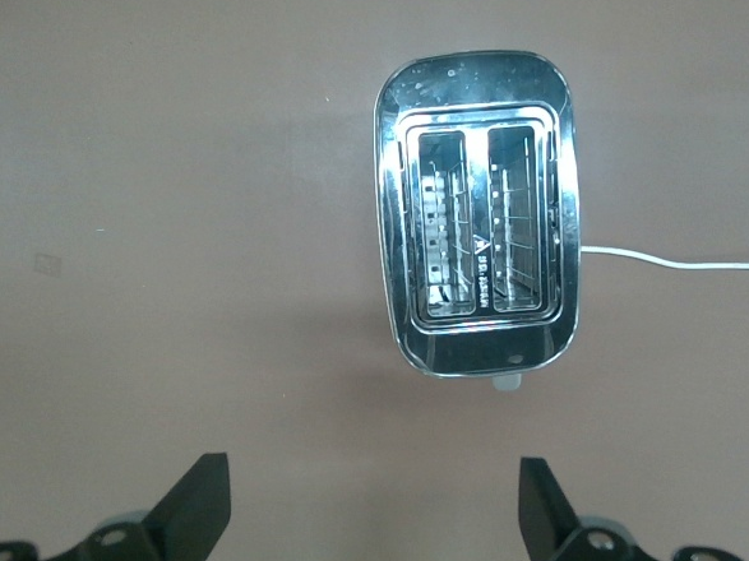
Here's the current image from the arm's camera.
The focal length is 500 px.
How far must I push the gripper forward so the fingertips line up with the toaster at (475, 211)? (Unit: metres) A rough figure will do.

Roughly 0.22 metres.

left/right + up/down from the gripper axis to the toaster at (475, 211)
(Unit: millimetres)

Right 61 millimetres, up 94 millimetres.

